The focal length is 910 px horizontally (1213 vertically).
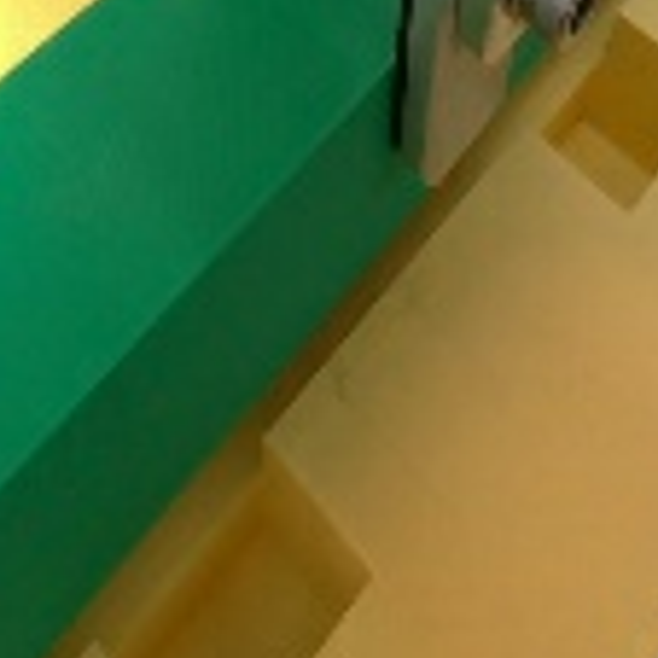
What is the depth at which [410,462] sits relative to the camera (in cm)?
14.2

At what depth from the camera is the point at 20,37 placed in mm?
183

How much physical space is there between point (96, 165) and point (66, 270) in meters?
0.012

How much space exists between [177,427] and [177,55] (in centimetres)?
3.8

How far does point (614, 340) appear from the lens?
6.04 inches

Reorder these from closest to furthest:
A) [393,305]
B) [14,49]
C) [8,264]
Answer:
[8,264]
[393,305]
[14,49]

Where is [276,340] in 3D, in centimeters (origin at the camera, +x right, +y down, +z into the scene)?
(-0.8, 0.1, 13.4)

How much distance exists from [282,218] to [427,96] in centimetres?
2.3

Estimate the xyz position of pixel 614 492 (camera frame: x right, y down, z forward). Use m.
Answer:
(0.043, 0.018, 0.143)

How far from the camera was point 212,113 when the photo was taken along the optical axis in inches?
4.67

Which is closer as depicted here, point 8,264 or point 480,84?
point 8,264

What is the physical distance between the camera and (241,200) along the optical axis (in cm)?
11.3

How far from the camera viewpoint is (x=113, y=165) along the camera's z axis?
0.114m

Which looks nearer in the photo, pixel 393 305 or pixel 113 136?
pixel 113 136

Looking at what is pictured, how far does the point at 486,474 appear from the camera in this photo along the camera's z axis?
143 mm

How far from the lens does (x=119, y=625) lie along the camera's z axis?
0.137 meters

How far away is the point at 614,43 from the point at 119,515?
5.07 inches

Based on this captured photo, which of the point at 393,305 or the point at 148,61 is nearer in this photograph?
the point at 148,61

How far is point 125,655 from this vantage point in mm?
139

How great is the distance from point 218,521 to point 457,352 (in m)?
0.044

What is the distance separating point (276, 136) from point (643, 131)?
10.9 centimetres

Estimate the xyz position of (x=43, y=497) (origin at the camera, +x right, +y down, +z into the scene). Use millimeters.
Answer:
(-33, 14, 104)

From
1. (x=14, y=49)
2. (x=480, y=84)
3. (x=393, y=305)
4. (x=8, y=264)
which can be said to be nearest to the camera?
(x=8, y=264)
